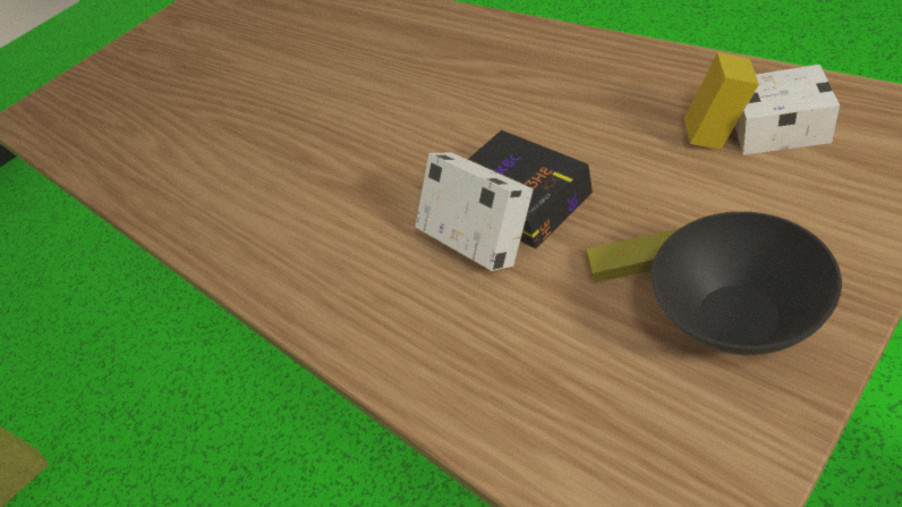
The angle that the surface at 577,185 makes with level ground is 89°.
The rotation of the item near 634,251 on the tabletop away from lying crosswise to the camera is 3°.
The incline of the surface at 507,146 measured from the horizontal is 0°.
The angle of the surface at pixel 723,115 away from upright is 0°.
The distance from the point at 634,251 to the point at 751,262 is 9.6 centimeters.
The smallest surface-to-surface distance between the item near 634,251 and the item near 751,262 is 2.1 centimeters.
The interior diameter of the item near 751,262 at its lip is 12.6 centimeters.
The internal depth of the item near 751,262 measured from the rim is 5.1 centimeters.
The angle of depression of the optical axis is 45°.
